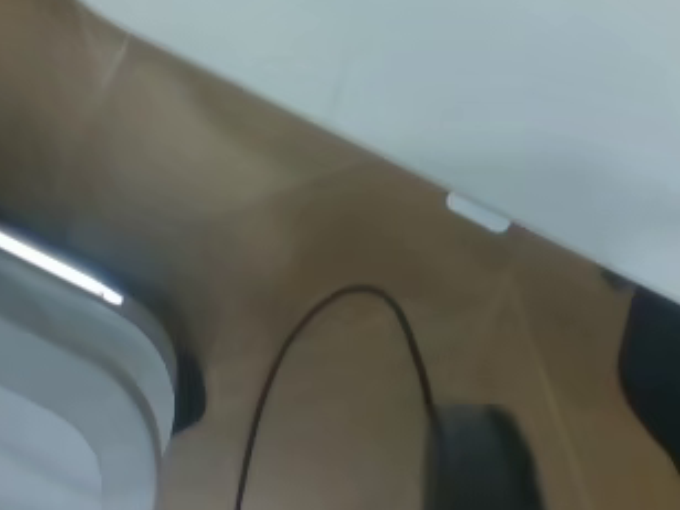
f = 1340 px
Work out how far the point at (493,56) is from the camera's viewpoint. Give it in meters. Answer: Close to 0.354 meters.
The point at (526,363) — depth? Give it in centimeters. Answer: It's 116.9 centimeters away.
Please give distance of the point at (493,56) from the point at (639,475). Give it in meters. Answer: Estimated: 0.892 meters.
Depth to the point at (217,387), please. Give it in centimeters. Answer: It's 116.2 centimeters away.
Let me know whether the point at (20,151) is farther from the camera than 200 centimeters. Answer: no
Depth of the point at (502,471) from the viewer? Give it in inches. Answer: The depth is 4.4 inches.
